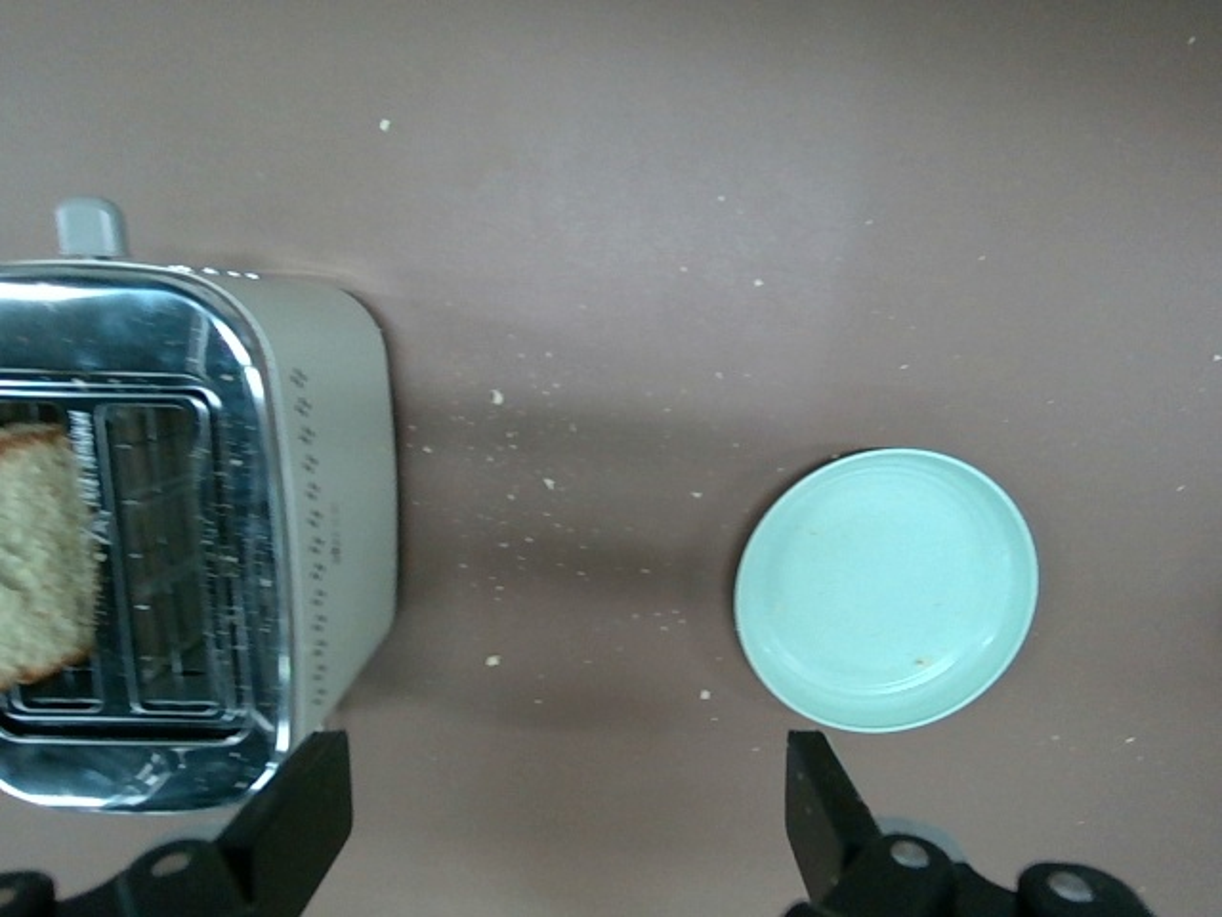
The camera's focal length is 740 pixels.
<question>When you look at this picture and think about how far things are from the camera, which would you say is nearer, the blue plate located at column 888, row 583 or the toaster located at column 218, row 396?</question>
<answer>Closer: the toaster</answer>
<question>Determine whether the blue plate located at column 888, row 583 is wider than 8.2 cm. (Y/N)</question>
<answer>Y</answer>
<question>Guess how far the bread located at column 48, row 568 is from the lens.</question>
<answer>Approximately 31.5 cm.</answer>
